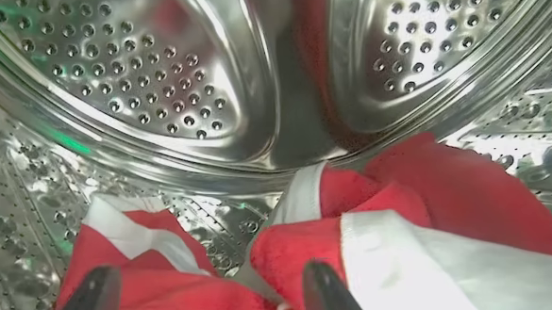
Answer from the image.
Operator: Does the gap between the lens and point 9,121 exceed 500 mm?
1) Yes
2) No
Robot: 2
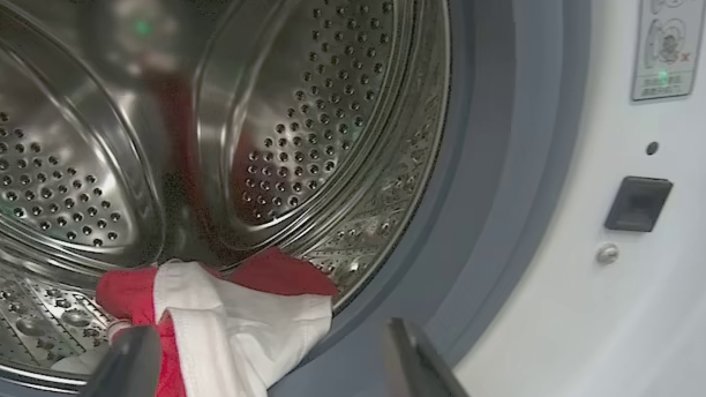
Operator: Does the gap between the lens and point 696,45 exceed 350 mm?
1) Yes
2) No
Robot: 2
